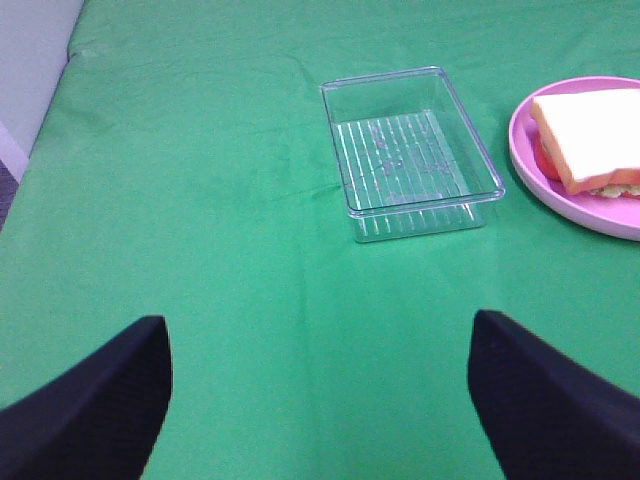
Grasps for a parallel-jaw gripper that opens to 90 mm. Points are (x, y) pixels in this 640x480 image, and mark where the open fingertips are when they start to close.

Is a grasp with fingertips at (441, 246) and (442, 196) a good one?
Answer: Yes

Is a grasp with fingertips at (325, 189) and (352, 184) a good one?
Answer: Yes

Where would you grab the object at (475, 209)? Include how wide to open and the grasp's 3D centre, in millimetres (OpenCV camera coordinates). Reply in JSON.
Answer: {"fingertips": [[443, 160], [481, 133]], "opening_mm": 57, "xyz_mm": [143, -70, 488]}

